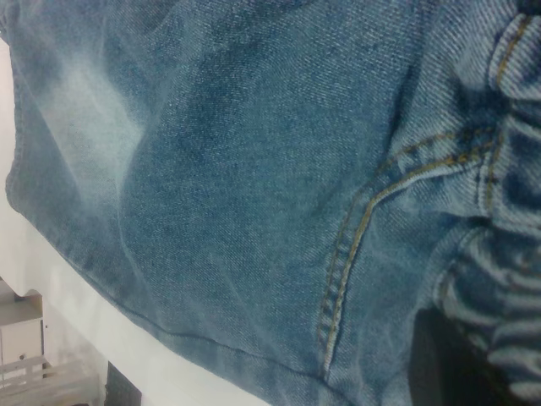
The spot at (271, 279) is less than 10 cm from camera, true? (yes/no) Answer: No.
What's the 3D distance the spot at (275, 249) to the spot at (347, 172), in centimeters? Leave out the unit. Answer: 5.2
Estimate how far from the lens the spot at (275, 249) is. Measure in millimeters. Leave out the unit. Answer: 216
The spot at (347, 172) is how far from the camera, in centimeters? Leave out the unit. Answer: 18.2
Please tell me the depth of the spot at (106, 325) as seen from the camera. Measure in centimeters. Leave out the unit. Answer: 38.4
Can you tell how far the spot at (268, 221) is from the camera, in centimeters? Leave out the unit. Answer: 21.8
